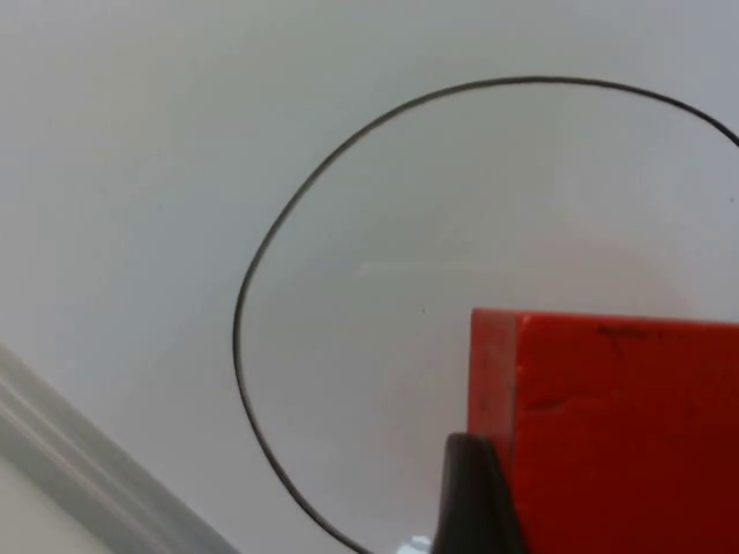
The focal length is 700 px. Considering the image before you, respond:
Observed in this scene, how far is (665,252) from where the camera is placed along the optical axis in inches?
5.96

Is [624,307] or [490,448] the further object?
[624,307]

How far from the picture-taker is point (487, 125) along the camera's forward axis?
15.2cm

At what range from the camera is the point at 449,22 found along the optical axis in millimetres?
153

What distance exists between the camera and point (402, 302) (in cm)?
15.1

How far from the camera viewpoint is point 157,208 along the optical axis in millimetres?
152

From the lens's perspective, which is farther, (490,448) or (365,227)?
(365,227)

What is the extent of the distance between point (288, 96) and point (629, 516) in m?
0.106

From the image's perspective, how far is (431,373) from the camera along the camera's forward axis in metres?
0.151

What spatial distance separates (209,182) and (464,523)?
9.5cm

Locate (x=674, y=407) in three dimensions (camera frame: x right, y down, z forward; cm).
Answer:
(4.1, 1.5, 9.6)

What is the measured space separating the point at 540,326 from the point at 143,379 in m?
0.091

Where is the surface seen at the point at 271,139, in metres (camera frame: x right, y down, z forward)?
(-0.021, -0.034, 0.152)

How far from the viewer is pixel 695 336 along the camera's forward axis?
96mm

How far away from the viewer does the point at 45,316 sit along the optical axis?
0.495 ft

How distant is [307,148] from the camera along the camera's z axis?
152 millimetres

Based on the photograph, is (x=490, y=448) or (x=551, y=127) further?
(x=551, y=127)

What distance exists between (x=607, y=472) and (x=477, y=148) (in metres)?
0.080

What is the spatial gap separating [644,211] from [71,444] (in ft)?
0.431

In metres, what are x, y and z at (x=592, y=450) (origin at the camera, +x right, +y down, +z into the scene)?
(0.030, 0.021, 0.095)

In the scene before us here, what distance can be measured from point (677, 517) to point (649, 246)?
7.1 cm
